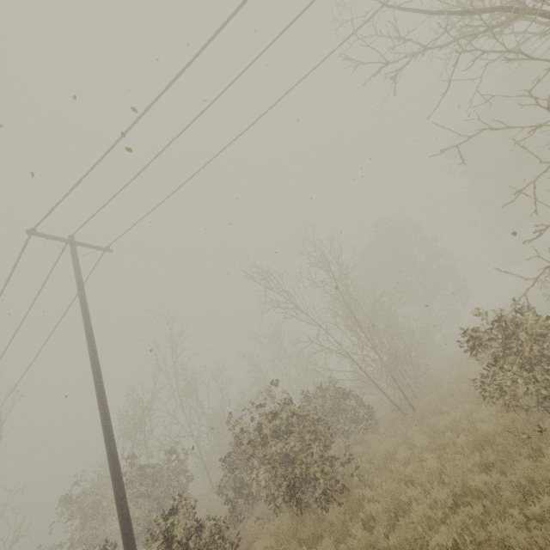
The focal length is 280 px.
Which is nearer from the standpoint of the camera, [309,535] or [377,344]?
[309,535]

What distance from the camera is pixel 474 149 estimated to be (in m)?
24.9

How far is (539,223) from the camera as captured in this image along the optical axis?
24.8 meters

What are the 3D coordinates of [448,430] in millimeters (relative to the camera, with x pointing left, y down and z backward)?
(-5525, 4949, -8773)

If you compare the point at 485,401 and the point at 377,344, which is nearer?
the point at 485,401

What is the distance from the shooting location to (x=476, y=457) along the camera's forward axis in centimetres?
627

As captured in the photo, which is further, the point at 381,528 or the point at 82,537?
the point at 82,537

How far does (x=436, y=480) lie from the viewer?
6.37m

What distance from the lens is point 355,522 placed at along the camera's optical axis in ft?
20.6

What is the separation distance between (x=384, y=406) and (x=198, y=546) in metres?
11.4

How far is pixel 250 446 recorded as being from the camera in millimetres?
9602

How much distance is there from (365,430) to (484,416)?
616 cm

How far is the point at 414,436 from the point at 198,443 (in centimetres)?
1683

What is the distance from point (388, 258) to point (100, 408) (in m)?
31.1

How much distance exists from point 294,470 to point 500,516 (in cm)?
504

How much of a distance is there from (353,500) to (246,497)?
17.8ft

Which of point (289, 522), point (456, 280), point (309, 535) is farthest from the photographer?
point (456, 280)

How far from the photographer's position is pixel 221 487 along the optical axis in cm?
1091

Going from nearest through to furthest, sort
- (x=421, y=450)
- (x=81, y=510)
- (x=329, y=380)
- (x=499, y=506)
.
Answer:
(x=499, y=506)
(x=421, y=450)
(x=329, y=380)
(x=81, y=510)

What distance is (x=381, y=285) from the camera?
3016 centimetres

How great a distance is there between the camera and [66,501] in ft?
54.0

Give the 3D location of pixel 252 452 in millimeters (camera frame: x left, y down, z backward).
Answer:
(763, 5949, -9219)
